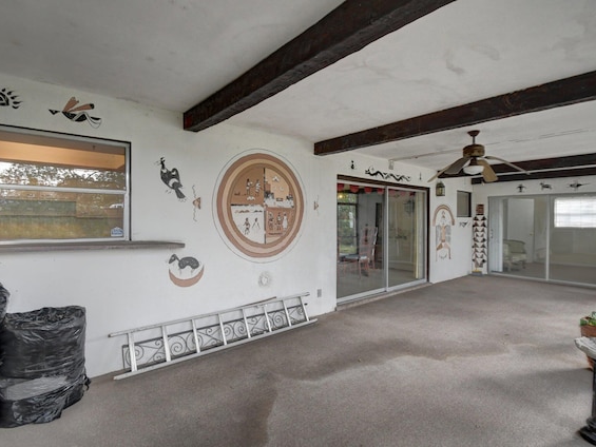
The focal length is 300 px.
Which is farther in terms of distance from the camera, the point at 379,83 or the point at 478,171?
the point at 478,171

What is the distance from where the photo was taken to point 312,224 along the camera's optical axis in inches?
183

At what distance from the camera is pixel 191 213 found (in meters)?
3.42

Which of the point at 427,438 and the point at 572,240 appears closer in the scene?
the point at 427,438

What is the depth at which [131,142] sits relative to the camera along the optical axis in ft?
10.0

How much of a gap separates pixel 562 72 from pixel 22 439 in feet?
15.7

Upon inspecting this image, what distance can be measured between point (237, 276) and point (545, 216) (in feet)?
25.2

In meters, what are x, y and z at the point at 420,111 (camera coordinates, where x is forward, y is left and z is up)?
(3.33, -1.33, 1.22)

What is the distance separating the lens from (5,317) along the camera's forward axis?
2247 mm

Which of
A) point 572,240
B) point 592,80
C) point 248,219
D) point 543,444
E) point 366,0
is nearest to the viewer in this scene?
point 366,0

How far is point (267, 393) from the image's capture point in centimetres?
257

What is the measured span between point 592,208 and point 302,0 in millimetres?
8663

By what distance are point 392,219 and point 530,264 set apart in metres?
4.45

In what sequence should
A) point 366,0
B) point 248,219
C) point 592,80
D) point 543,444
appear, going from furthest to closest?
1. point 248,219
2. point 592,80
3. point 543,444
4. point 366,0

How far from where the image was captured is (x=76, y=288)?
2734 millimetres

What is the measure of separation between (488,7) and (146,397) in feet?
11.8

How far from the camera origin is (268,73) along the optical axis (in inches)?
84.6

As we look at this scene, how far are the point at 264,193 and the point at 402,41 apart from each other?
2.47 metres

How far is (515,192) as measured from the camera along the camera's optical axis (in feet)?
25.5

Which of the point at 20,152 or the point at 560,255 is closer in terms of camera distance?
the point at 20,152

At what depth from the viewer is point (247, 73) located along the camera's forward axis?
2367 mm

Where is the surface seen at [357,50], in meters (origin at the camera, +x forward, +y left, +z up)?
(1.72, -0.33, 0.98)

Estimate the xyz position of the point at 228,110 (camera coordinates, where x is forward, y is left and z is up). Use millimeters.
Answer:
(2682, 616, 1002)
